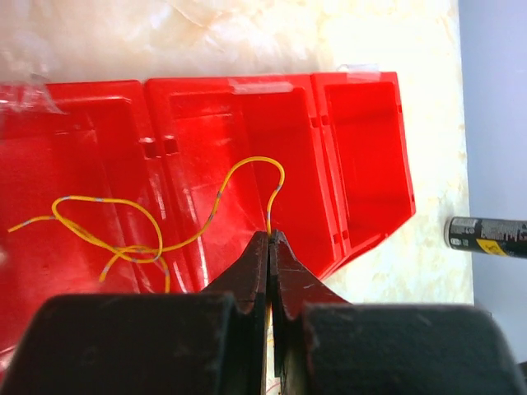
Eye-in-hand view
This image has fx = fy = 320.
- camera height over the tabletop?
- It's 23.9 centimeters up.
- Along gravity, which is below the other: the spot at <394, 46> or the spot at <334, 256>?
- It's the spot at <394, 46>.
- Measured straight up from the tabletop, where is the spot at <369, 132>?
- Its height is 4.7 centimeters.
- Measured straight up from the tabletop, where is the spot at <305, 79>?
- It's 7.9 centimeters up.
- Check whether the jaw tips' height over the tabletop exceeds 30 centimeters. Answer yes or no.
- No.
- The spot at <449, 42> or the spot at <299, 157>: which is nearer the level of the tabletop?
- It's the spot at <449, 42>.
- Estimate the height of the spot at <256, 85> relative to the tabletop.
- Its height is 8.2 centimeters.
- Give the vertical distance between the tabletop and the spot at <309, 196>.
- Its height is 6.5 centimeters.
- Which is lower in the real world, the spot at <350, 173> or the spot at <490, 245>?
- The spot at <350, 173> is lower.
